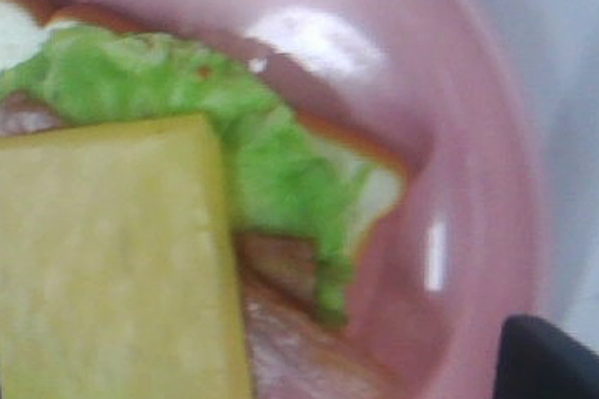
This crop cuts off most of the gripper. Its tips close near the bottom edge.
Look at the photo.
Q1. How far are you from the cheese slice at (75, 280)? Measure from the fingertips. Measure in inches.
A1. around 3.4 in

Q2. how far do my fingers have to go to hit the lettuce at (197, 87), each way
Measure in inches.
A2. 0.3 in left, 0.9 in up and 3.4 in forward

